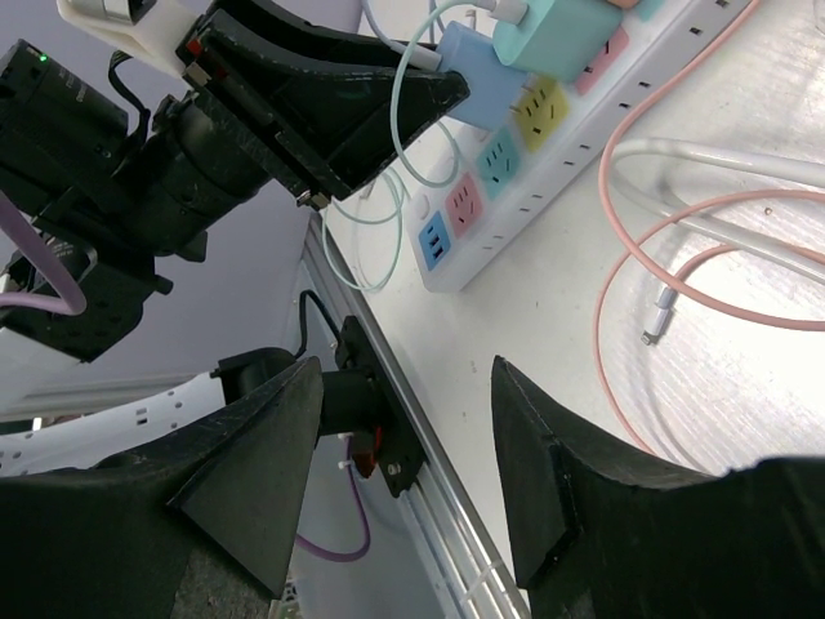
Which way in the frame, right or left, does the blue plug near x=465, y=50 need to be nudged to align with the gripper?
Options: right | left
left
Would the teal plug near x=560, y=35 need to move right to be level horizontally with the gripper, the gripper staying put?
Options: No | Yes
No
